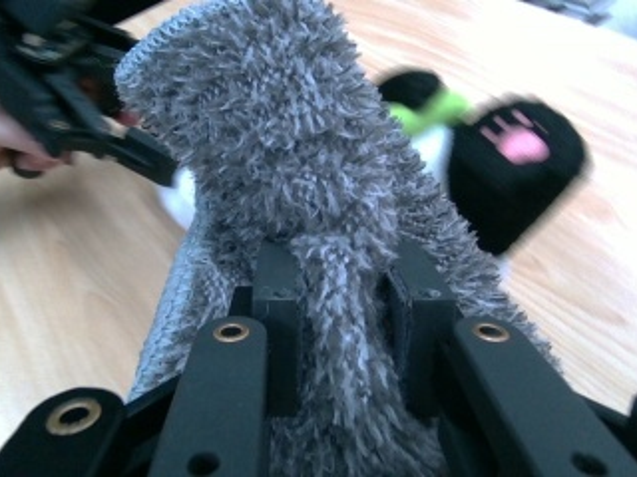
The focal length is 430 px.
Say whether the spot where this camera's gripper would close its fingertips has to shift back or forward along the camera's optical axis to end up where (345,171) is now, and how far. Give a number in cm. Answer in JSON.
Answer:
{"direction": "back", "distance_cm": 2.0}

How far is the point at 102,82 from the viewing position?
266mm

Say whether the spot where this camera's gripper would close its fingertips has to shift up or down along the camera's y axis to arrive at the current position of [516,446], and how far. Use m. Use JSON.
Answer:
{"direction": "down", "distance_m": 0.018}

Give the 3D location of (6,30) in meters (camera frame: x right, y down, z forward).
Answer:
(-0.163, -0.109, 0.218)

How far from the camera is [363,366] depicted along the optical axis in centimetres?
7.9

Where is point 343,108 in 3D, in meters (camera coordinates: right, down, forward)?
(0.005, -0.028, 0.095)

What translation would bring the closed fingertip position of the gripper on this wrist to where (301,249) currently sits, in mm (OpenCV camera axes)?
(-7, -4, -23)

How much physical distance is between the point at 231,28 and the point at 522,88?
1.097ft

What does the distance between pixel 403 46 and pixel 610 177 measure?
8.42 inches

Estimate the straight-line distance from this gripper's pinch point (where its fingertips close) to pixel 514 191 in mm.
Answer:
81

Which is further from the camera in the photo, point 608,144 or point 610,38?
point 610,38

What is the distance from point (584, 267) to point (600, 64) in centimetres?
20.7

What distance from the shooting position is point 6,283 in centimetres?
29.3

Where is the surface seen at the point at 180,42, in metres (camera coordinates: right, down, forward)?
(-0.030, -0.042, 0.091)

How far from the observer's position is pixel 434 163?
180mm

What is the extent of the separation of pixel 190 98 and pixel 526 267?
23.5 cm

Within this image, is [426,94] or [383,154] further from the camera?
[426,94]

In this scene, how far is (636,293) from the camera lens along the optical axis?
0.819 feet

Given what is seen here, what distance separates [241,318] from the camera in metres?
0.073

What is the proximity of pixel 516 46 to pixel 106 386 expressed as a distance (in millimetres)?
422

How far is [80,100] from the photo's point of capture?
0.731ft

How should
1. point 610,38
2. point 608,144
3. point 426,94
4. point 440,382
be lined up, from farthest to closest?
point 610,38 > point 608,144 > point 426,94 > point 440,382

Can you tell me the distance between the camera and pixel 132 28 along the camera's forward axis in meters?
0.480

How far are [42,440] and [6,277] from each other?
308mm

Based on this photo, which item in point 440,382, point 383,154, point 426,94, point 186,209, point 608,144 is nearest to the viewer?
point 440,382

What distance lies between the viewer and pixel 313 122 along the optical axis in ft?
0.304

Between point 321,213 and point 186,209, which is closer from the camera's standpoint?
point 321,213
